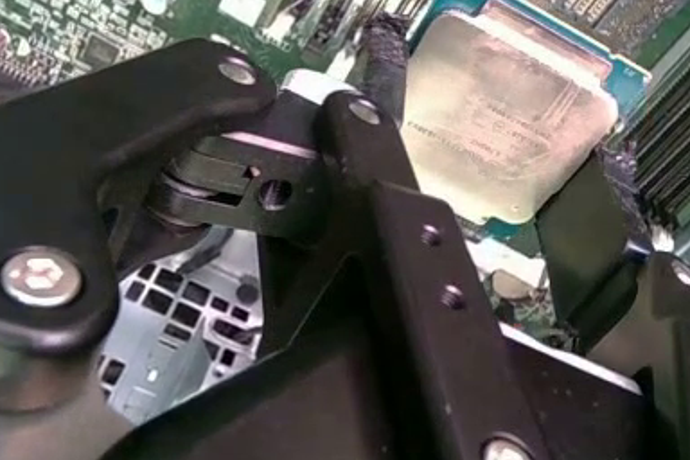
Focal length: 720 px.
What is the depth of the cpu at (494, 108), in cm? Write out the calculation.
Physical size: about 4.2 cm
Edges: (408, 59), (582, 159)
Size in pixels = sqrt((582 - 408)^2 + (159 - 59)^2) = 201 px
Depth = focal length * physical size / size in pixels = 720 * 4.2 / 201 = 15.0 cm
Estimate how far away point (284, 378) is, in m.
0.07
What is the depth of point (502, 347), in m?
0.07
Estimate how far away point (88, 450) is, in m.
0.06
